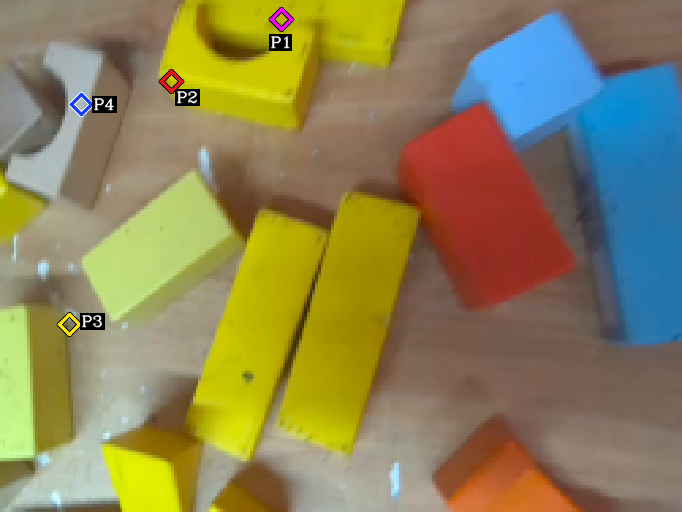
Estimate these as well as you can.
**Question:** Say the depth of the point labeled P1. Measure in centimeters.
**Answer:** 20.8 centimetres

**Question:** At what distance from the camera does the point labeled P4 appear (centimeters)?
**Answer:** 18.7 centimetres

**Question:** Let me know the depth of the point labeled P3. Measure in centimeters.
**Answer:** 20.0 centimetres

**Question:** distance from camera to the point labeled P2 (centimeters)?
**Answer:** 19.2 centimetres

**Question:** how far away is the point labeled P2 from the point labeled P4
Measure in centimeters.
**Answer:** 4.0 centimetres

